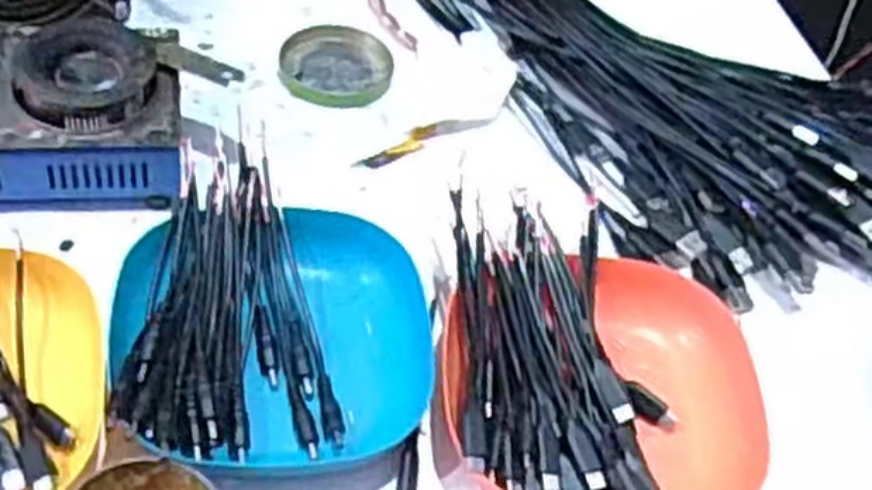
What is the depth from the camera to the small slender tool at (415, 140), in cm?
60.2
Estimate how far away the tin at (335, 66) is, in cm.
63.7
